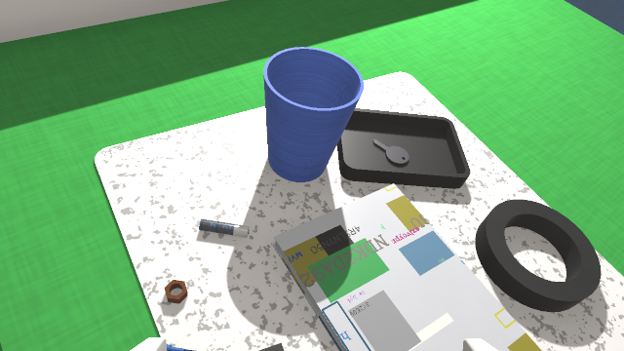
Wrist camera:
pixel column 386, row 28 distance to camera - 693 millimetres.
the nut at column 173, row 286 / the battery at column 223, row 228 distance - 66 millimetres.
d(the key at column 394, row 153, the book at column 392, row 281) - 168 millimetres.
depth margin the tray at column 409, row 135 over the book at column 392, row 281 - 147 millimetres.
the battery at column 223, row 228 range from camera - 392 millimetres.
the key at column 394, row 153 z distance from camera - 496 millimetres.
